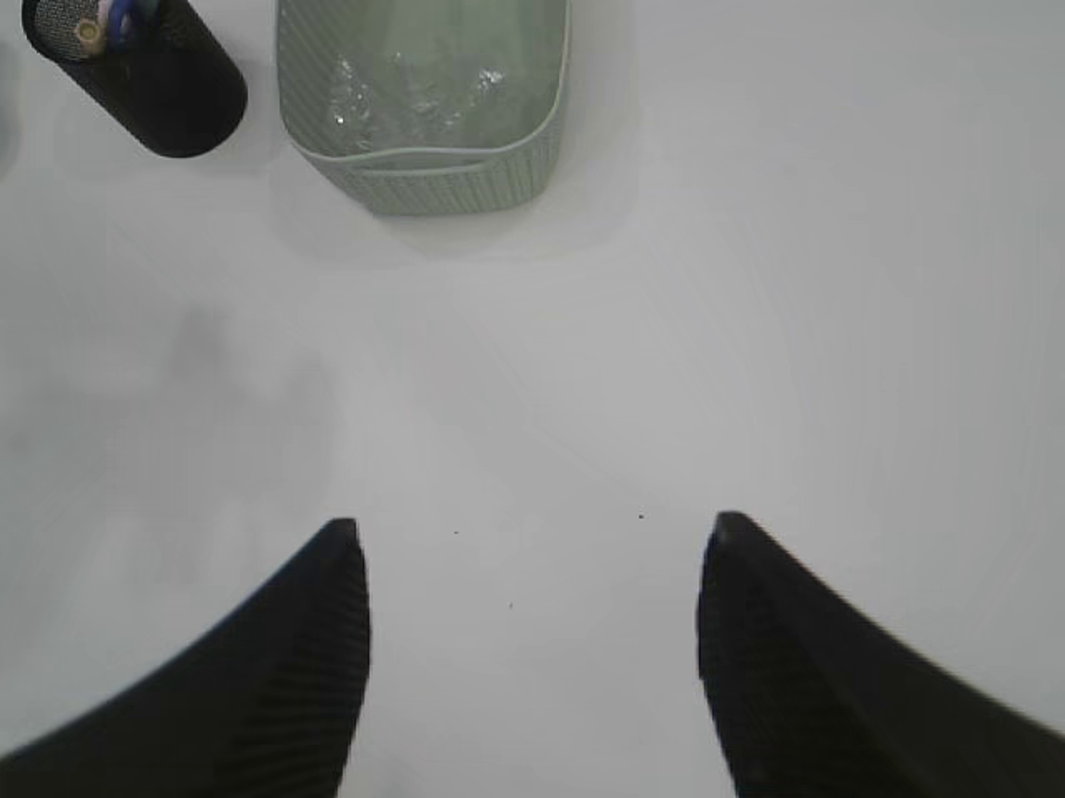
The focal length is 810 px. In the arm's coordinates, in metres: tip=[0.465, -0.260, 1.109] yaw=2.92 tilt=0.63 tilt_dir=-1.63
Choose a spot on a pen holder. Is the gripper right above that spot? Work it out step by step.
Pen holder: at (157, 83)
Going straight down, the gripper lands at: (587, 529)
Gap right in the picture ~ -0.237 m
Gap up in the picture ~ 0.251 m
Picture right, in the arm's axes = (cos(yaw), sin(yaw)) = (cos(2.92), sin(2.92)) = (-0.976, 0.220)
Picture up, in the arm's axes = (-sin(yaw), cos(yaw)) = (-0.220, -0.976)
Move = gap right * picture right + gap up * picture up = -0.237 * (-0.976, 0.220) + 0.251 * (-0.220, -0.976) = (0.176, -0.297) m
New position = tip + move = (0.465, -0.260) + (0.176, -0.297) = (0.641, -0.557) m
Length of the move = sqrt(0.176**2 + (-0.297)**2) = 0.345 m
Lined up (within 0.02 m)? 0.345 >= 0.02, so no
